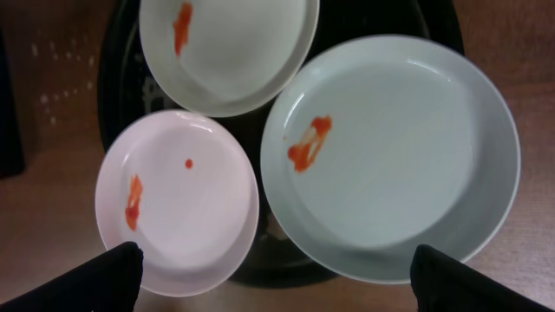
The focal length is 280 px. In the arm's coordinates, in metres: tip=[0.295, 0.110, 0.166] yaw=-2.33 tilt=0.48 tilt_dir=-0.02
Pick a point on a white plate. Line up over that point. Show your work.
White plate: pixel (408, 185)
Where the gripper would land: (337, 181)
Gap right in the picture ≈ 0.057 m
Gap up in the picture ≈ 0.001 m
Picture right, in the arm's axes = (cos(yaw), sin(yaw)) = (cos(-2.33), sin(-2.33)) = (-0.688, -0.725)
Picture up, in the arm's axes = (-sin(yaw), cos(yaw)) = (0.725, -0.688)
Move = gap right × picture right + gap up × picture up = 0.057 × (-0.688, -0.725) + 0.001 × (0.725, -0.688) = (-0.038, -0.042) m
Goal = tip + move = (0.295, 0.110) + (-0.038, -0.042) = (0.257, 0.068) m
Length of the move = √((-0.038)² + (-0.042)²) = 0.057 m
Lined up already (within 0.02 m)? 0.057 ≥ 0.02, so no
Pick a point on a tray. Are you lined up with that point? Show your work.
Tray: pixel (276, 267)
Where the gripper would land: (337, 181)
Gap right in the picture ≈ -0.059 m
Gap up in the picture ≈ -0.093 m
Picture right, in the arm's axes = (cos(yaw), sin(yaw)) = (cos(-2.33), sin(-2.33)) = (-0.688, -0.725)
Picture up, in the arm's axes = (-sin(yaw), cos(yaw)) = (0.725, -0.688)
Move = gap right × picture right + gap up × picture up = -0.059 × (-0.688, -0.725) + (-0.093) × (0.725, -0.688) = (-0.027, 0.107) m
Goal = tip + move = (0.295, 0.110) + (-0.027, 0.107) = (0.268, 0.217) m
Length of the move = √((-0.027)² + 0.107²) = 0.110 m
Lined up (within 0.02 m)? 0.110 ≥ 0.02, so no
